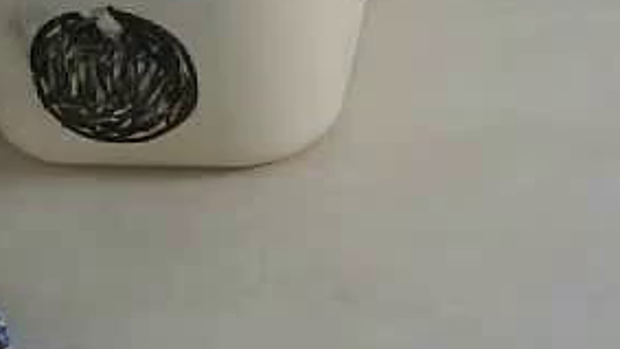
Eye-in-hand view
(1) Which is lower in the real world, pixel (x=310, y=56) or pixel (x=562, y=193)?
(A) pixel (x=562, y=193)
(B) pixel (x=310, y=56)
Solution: A
